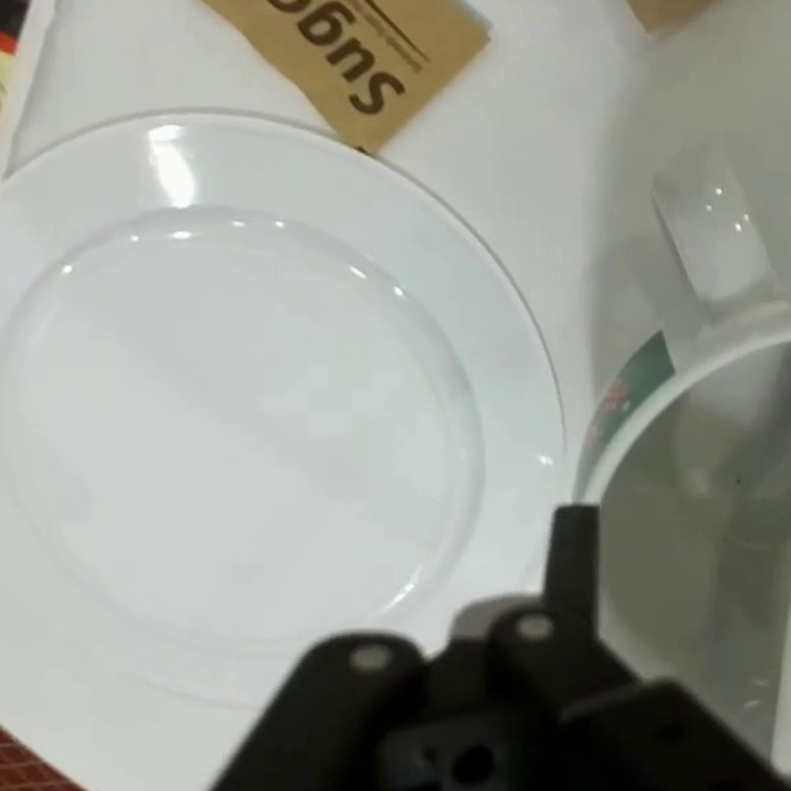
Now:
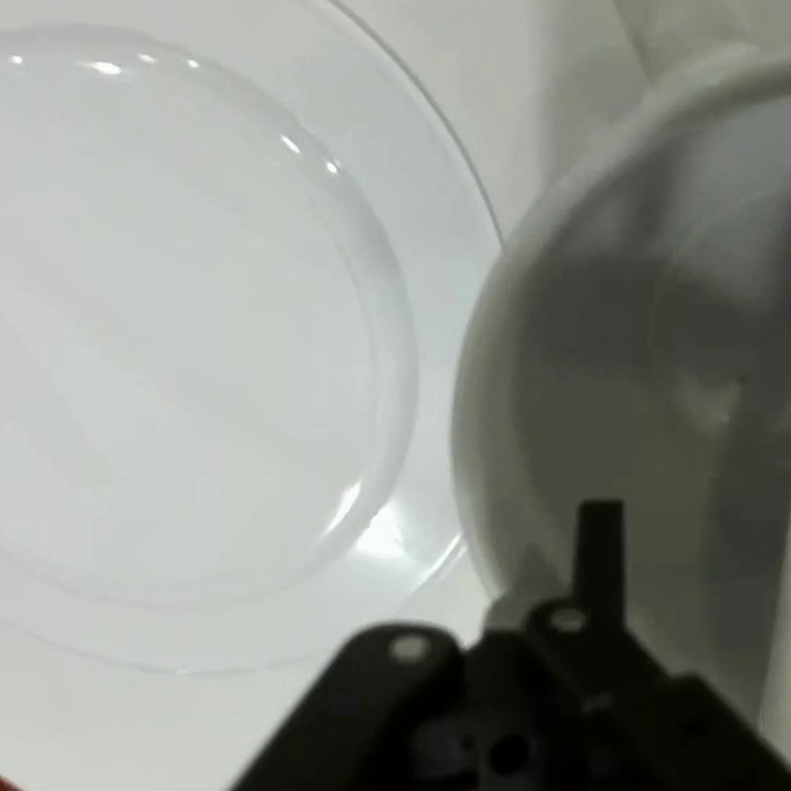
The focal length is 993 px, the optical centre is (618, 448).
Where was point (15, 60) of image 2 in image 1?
[176, 233]
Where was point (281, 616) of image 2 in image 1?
hidden
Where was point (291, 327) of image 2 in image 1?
[383, 436]
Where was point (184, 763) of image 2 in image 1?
hidden
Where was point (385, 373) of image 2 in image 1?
[457, 472]
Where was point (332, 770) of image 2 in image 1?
on the gripper
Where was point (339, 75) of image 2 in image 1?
[434, 248]
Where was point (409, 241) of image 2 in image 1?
[482, 373]
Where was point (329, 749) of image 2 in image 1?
on the gripper
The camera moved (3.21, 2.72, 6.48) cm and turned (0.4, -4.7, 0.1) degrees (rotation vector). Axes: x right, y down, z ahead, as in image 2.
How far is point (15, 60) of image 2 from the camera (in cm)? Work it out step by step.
Match in image 1: (176, 233)
Lens distortion: small
With the camera's turn undone = (176, 233) rotated by (-0.4, 4.7, -0.1) degrees = (271, 248)
Disparity in x = 271 - 15 = 256 px
Pixels from centre = 271 - 618 = -347 px
Depth = (focal length * move right - pixels from centre * move ahead) / disparity = (993 * 3.21 - (-347) * 6.48) / 256 = (3187.53 - (-2248.56)) / 256 = 5436.09 / 256 = 21.2 cm
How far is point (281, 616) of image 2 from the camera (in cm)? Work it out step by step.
Match in image 1: hidden, so can't triangulate
Estimated depth ≈ 26.6 cm
